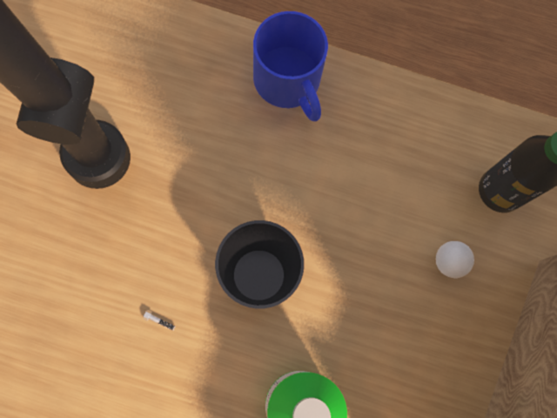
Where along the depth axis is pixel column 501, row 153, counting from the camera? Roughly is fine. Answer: Around 71 centimetres
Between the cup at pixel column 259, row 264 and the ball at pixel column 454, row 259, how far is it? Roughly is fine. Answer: Around 20 centimetres
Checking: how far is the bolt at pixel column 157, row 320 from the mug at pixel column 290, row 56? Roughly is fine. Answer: Around 33 centimetres
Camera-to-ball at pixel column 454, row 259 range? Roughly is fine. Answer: Around 64 centimetres
